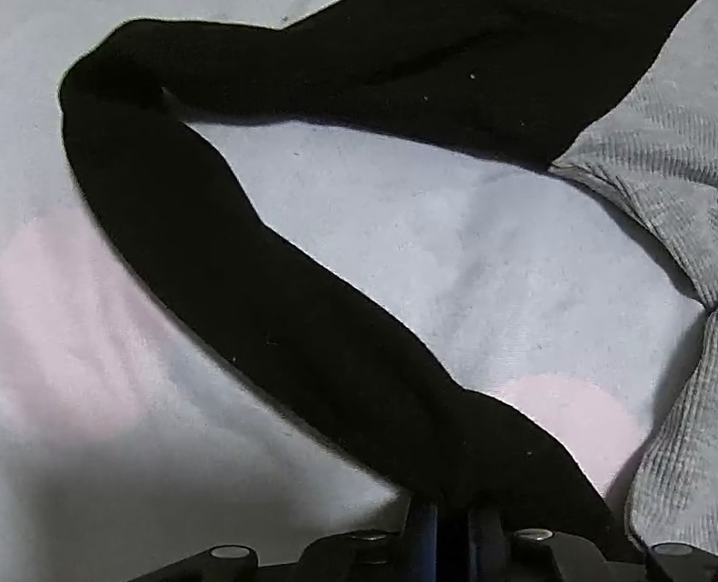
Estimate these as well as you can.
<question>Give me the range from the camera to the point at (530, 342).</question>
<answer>180 mm</answer>
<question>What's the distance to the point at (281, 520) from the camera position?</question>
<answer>156 mm</answer>
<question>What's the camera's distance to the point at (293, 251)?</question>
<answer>167 mm</answer>
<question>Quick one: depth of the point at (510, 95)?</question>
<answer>213 mm</answer>
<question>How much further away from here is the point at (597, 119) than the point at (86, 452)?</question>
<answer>56 mm</answer>
